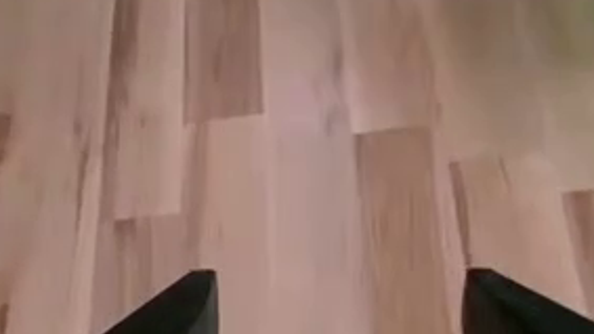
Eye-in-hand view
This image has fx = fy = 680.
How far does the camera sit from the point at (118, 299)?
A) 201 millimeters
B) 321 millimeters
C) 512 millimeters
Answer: B
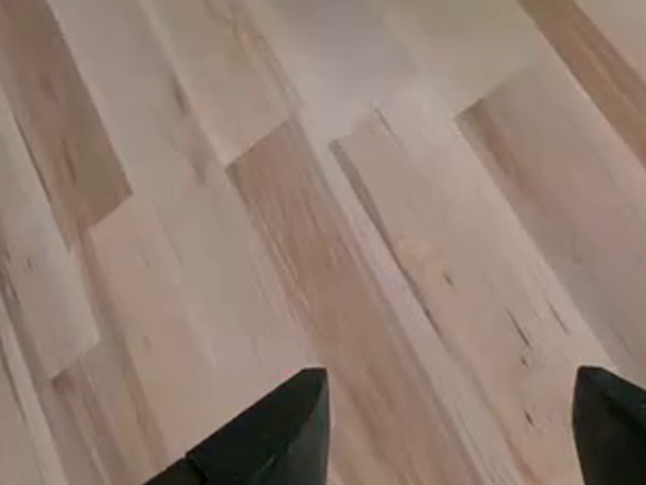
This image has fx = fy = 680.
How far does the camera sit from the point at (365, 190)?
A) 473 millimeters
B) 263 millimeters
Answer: B
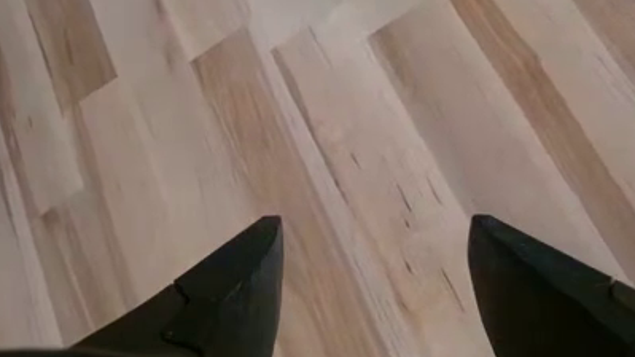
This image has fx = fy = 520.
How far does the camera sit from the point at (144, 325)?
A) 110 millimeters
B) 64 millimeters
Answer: B
